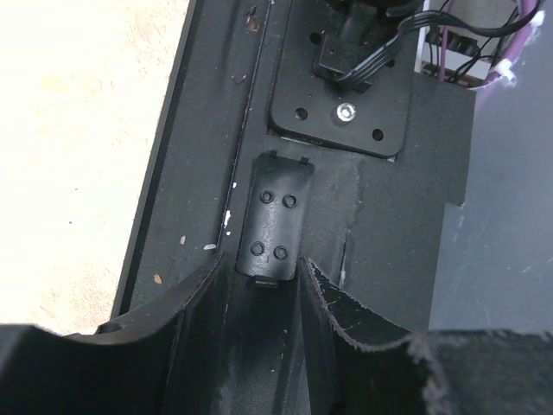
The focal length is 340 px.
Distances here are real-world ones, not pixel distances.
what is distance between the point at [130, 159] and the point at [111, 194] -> My estimate is 1.8 cm.
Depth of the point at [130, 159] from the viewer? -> 15.5 cm.
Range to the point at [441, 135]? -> Maybe 18.2 cm.
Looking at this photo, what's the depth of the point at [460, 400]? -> 2.9 cm.
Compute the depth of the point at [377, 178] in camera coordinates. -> The camera is 17.2 cm from the point at [377, 178].
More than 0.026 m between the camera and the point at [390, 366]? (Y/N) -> Y
